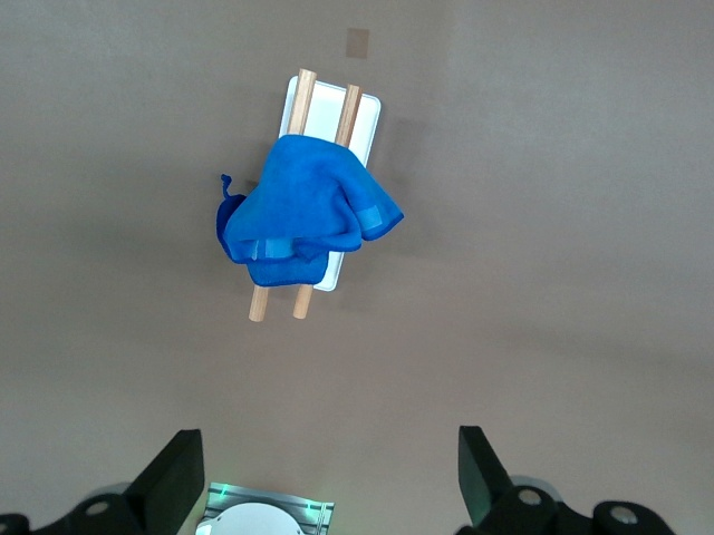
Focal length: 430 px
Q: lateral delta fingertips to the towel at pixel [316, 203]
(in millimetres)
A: Left: 28 millimeters
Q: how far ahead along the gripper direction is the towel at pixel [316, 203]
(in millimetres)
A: ~218 millimeters
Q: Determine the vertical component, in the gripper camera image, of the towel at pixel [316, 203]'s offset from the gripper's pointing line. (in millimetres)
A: Up: 103 millimeters
